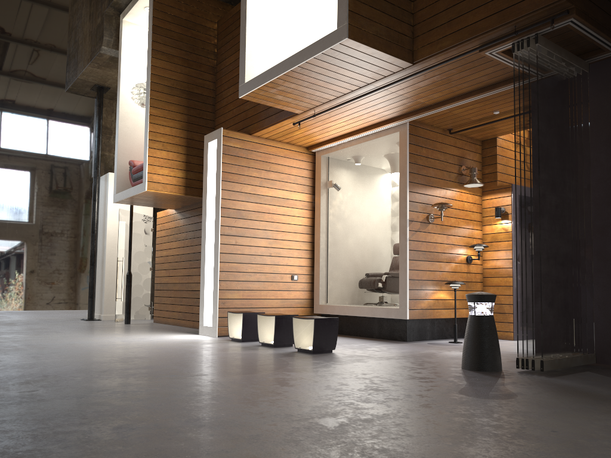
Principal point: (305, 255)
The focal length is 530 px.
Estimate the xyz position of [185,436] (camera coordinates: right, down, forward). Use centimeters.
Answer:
(-56, 84, 246)

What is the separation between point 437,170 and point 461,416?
17.2ft

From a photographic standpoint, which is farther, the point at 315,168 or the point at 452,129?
the point at 315,168

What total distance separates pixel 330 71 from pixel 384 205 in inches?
164

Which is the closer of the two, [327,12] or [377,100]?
[377,100]

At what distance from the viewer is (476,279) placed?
805 cm

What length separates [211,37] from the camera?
9.12 meters

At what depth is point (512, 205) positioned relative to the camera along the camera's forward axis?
7.82 metres

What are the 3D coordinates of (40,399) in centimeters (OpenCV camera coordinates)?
(-162, 88, 323)

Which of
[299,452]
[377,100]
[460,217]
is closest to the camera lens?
[299,452]

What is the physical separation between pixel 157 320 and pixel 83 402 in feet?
25.0

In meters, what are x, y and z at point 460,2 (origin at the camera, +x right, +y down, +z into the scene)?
(1.50, -2.43, 5.09)

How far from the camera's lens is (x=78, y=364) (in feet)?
15.5

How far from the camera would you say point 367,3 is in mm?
5171

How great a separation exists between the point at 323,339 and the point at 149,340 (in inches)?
103

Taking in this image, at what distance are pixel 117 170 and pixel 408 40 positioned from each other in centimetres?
601

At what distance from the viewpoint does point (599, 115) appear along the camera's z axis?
17.6ft

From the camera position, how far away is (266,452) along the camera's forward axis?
222 cm

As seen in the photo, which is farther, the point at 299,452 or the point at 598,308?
the point at 598,308

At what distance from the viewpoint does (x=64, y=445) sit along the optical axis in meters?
2.28

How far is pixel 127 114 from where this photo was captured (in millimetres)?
9641

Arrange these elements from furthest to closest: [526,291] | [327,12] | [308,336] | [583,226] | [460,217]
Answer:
[460,217]
[327,12]
[308,336]
[583,226]
[526,291]

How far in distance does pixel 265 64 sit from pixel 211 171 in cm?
200
